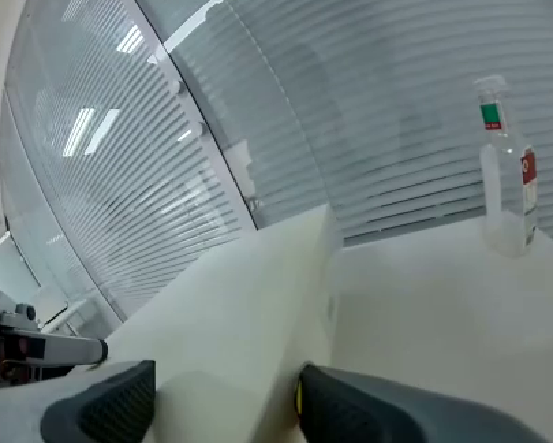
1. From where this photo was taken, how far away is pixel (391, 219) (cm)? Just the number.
39.1
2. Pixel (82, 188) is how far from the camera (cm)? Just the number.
61.2
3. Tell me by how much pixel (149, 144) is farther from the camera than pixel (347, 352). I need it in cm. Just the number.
28.3
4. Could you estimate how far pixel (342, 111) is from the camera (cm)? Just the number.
35.9
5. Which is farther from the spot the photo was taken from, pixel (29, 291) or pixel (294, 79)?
pixel (29, 291)
